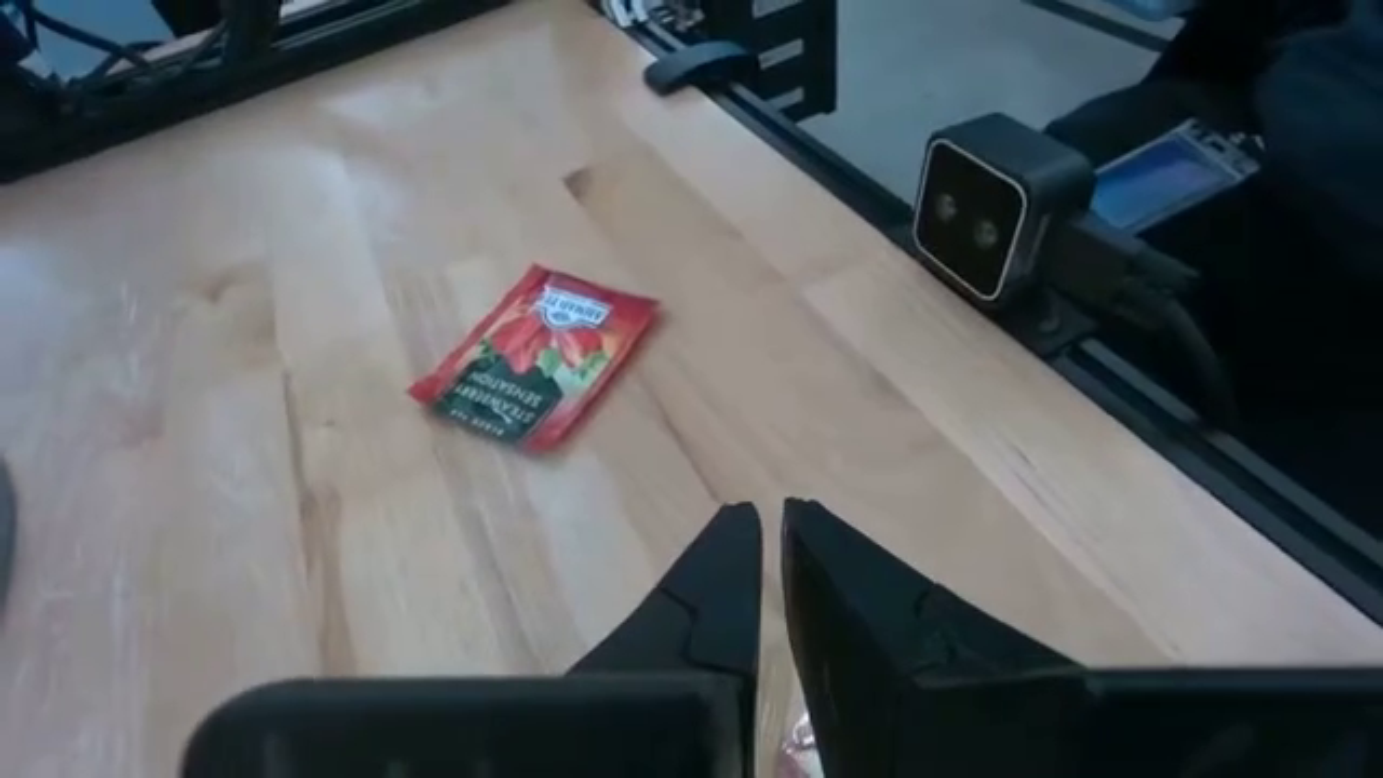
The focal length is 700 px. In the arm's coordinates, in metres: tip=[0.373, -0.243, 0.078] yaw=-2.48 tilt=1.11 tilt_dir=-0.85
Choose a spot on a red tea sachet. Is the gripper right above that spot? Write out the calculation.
Red tea sachet: at (530, 368)
Where the gripper would land: (784, 706)
Offset right in the image ≈ -0.081 m
Offset up in the image ≈ 0.119 m
Image right, in the arm's axes = (cos(yaw), sin(yaw)) = (cos(-2.48), sin(-2.48)) = (-0.789, -0.614)
Image up, in the arm's axes = (-sin(yaw), cos(yaw)) = (0.614, -0.789)
Move = offset right × image right + offset up × image up = -0.081 × (-0.789, -0.614) + 0.119 × (0.614, -0.789) = (0.137, -0.044) m
Goal = tip + move = (0.373, -0.243) + (0.137, -0.044) = (0.510, -0.287) m
Distance to move = √(0.137² + (-0.044)²) = 0.144 m
Lined up (within 0.02 m)? 0.144 ≥ 0.02, so no
